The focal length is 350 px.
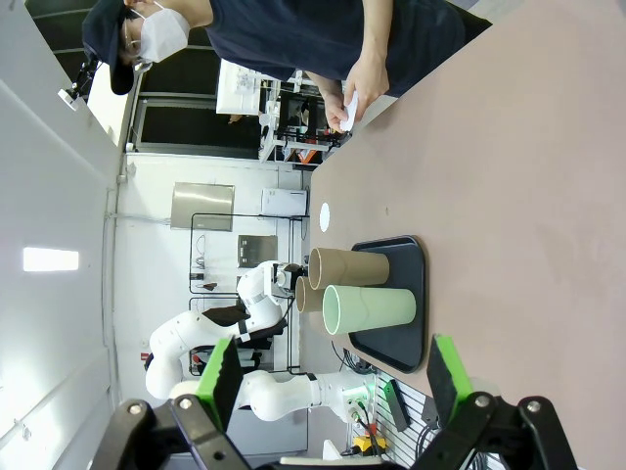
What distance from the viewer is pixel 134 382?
4.057 meters

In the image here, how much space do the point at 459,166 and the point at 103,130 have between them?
4.243 m

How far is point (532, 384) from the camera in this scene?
35.9 cm

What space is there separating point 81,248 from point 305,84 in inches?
115.87

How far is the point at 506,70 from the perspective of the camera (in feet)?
1.333

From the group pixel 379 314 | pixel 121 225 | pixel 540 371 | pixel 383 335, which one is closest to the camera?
pixel 540 371

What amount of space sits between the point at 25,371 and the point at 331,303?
2.812m

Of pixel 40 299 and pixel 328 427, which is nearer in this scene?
pixel 40 299

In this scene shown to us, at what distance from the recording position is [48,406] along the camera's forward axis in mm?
2215

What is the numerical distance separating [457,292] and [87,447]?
4098 mm

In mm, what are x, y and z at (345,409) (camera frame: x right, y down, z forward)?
(103, 540, 1080)

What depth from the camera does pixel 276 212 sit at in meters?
4.554

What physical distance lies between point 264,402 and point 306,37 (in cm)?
96.6

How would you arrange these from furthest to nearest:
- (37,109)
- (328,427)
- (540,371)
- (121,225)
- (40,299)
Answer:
(121,225) → (328,427) → (40,299) → (37,109) → (540,371)

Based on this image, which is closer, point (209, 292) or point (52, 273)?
point (52, 273)

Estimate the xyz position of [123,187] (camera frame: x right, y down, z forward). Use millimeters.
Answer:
(-2560, -793, 4190)

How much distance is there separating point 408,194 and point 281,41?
44.5 cm

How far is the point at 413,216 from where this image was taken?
659 mm

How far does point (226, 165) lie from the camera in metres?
4.558

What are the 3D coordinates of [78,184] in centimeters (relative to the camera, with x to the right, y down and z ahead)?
(-247.2, -65.1, 306.2)

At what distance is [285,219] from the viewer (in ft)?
15.448

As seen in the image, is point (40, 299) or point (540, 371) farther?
point (40, 299)

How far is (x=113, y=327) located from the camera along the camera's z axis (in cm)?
403.4
